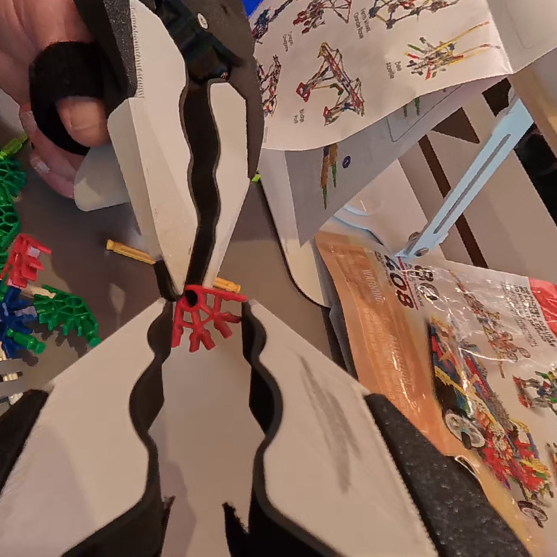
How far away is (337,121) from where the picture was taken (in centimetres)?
24.0

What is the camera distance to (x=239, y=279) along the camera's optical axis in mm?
294

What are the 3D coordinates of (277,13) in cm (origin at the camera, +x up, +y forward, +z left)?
(15.9, 30.6, 0.6)

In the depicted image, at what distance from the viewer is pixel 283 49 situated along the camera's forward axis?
28.9 cm

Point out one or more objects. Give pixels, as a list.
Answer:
- red connector (201, 316)

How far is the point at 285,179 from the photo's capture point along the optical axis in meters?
0.37

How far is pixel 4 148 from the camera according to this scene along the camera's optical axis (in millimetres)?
252

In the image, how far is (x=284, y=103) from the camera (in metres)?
0.27

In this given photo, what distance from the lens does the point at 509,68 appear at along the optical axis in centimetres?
21.7

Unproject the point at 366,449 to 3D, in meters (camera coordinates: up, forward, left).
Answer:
(-0.033, 0.081, -0.016)

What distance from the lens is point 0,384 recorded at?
165 millimetres
